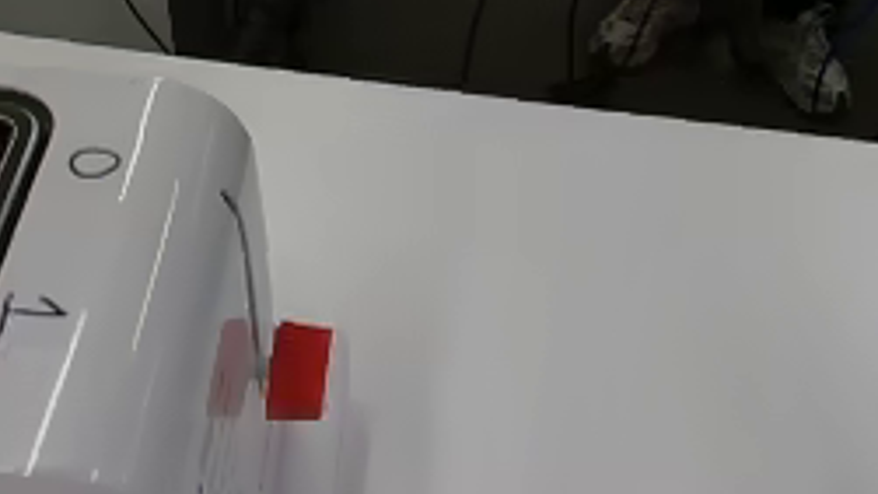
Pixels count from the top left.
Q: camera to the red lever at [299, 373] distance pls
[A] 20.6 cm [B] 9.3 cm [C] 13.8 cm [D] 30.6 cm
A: [D]
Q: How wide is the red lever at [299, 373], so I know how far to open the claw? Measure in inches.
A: 0.7 in
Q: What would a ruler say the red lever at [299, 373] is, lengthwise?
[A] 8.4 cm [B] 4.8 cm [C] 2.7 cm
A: [C]
